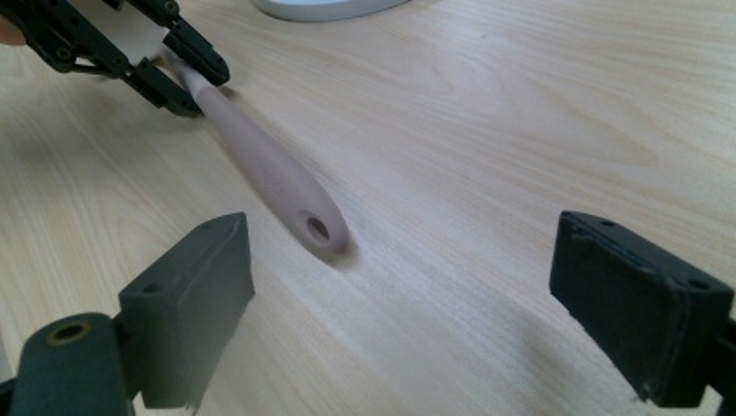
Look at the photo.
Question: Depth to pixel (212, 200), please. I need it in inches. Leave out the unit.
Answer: 7.6

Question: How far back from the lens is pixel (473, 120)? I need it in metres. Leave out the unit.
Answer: 0.182

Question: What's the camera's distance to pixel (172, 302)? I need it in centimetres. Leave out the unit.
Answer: 6.2

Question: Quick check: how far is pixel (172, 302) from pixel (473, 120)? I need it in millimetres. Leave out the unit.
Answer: 157

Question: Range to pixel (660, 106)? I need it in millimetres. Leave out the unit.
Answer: 162

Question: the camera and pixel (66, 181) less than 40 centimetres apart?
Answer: yes

